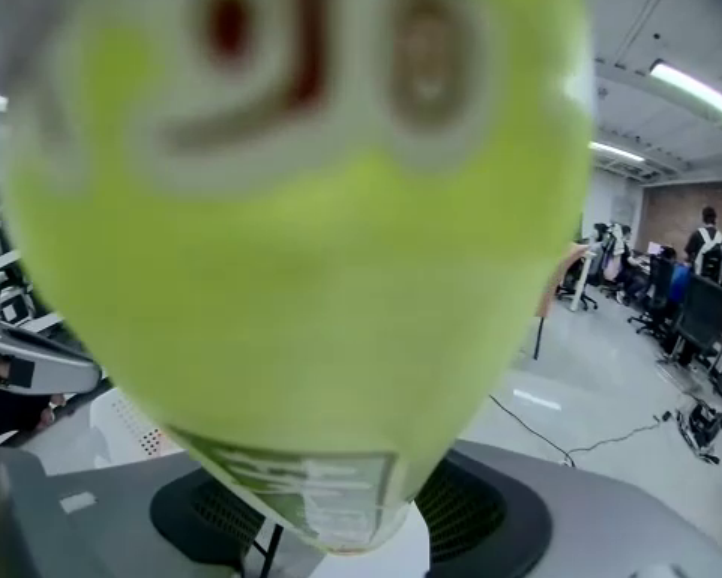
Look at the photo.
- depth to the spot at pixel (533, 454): 73 centimetres
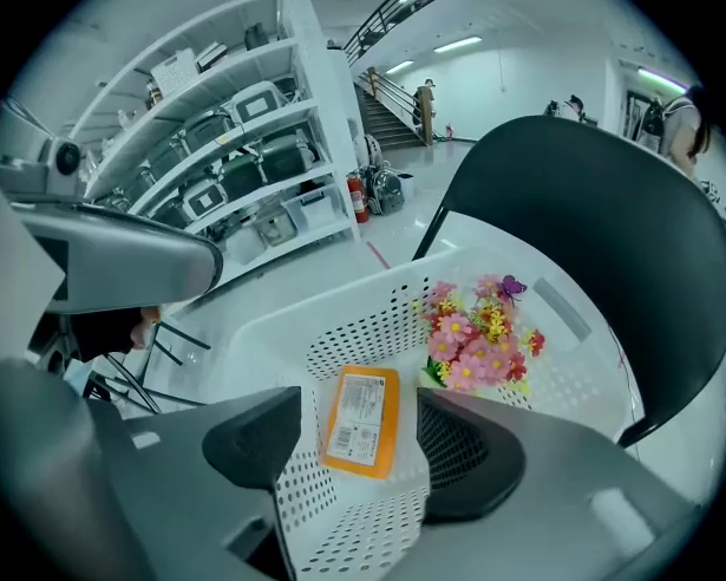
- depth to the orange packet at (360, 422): 21 centimetres
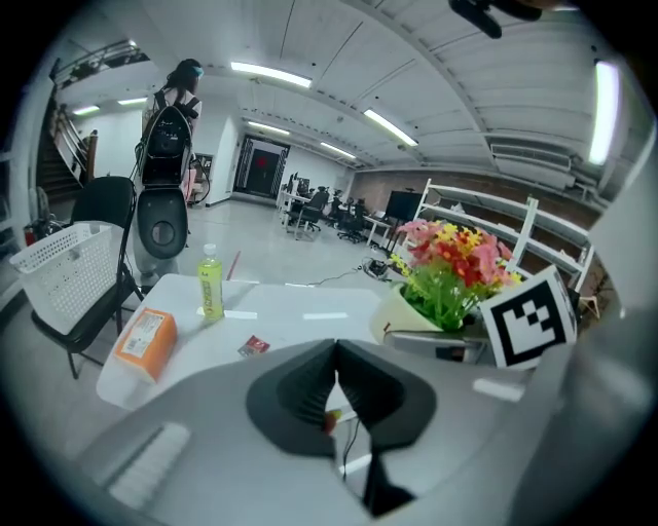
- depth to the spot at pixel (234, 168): 436 centimetres
